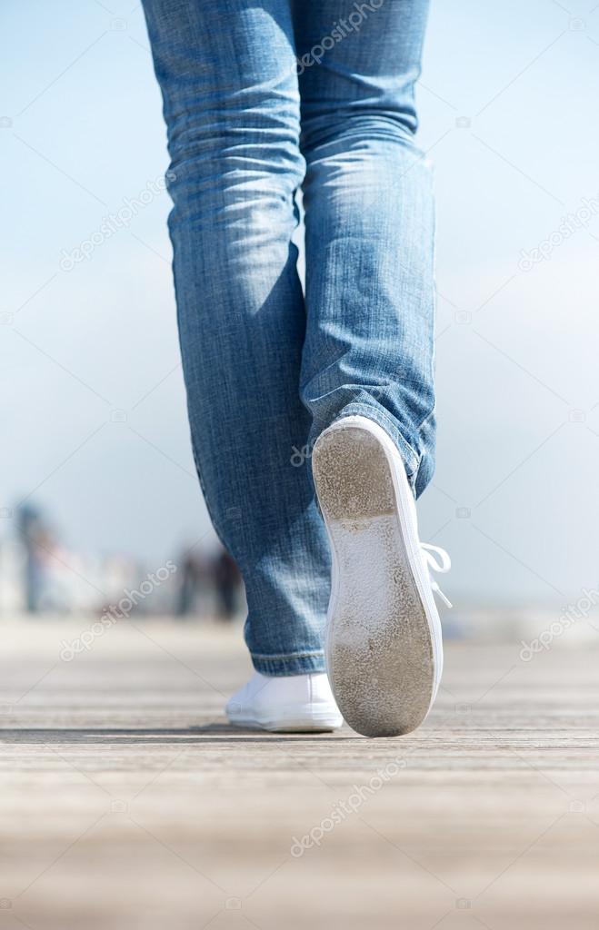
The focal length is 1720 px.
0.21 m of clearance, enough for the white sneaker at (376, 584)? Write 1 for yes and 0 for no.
1
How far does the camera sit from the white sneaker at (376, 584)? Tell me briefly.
Looks like 1.3 m.
